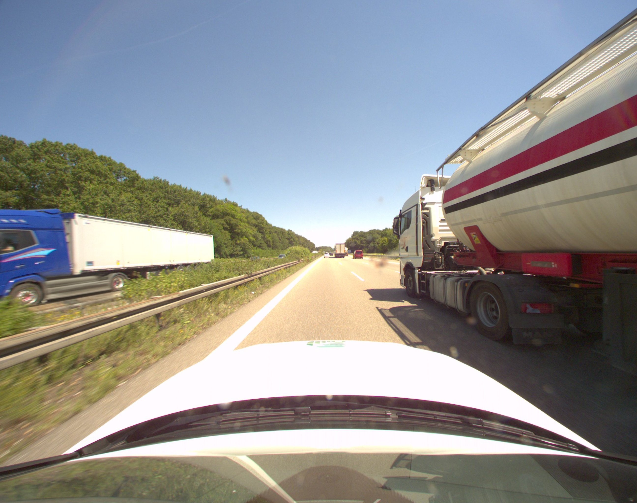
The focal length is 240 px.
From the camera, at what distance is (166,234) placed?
57.6 ft

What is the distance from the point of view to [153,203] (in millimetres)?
45543

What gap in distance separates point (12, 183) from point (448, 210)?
214 feet

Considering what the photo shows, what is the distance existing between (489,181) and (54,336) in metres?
6.48

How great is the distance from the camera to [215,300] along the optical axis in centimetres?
713

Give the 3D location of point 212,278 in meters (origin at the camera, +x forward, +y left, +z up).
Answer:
(7.75, 3.60, -0.91)

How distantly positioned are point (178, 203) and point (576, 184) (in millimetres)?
78152

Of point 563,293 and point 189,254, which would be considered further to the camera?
point 189,254

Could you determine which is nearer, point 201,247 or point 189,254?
point 189,254

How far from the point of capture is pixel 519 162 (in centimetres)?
339

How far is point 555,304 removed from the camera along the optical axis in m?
2.91

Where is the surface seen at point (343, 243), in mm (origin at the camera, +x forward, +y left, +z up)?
(64402, -5610, 1804)

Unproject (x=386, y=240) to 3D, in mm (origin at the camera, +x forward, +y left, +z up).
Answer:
(76474, -20263, 3155)

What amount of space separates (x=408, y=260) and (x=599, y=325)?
5691mm

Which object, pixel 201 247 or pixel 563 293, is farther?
pixel 201 247

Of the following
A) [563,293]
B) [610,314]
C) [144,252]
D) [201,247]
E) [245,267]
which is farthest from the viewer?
[201,247]

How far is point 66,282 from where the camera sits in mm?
10548

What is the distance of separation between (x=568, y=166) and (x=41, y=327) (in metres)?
6.48

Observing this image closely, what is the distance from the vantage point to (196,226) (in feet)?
177

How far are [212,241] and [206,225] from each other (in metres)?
37.2

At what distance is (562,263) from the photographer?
3.35m

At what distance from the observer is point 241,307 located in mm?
6658

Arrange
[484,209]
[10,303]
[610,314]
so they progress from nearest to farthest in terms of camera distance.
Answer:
[610,314] → [10,303] → [484,209]
